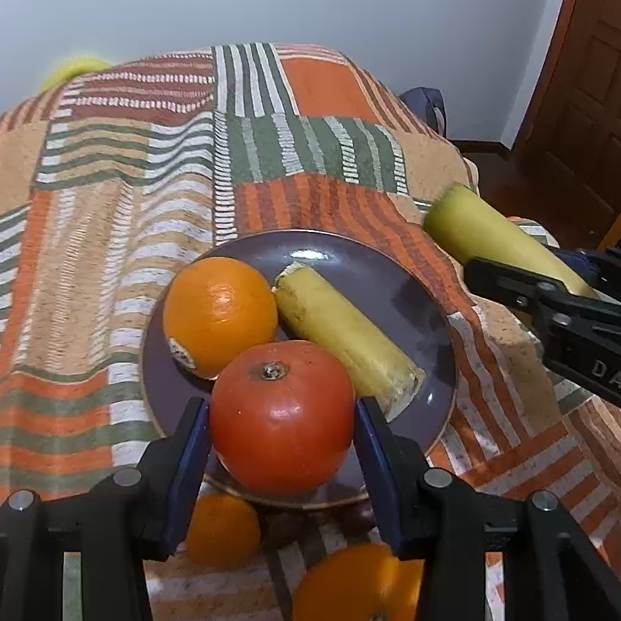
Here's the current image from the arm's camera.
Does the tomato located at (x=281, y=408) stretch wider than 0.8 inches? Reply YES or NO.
YES
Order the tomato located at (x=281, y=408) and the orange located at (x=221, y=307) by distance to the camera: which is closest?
the tomato
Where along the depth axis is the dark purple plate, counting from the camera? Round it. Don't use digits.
ten inches
